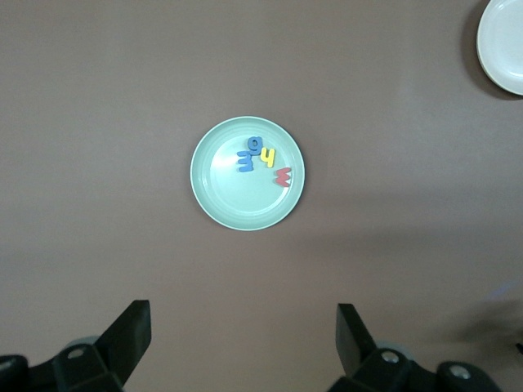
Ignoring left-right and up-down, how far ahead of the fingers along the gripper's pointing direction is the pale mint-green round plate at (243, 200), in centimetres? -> 41.6
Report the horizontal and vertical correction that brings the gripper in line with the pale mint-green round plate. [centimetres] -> 2.7 to the left, then 2.4 up
